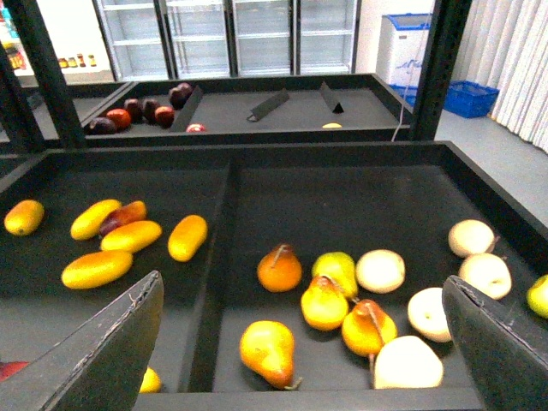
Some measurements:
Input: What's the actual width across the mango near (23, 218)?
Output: 0.097 meters
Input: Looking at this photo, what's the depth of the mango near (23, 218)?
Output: 0.778 meters
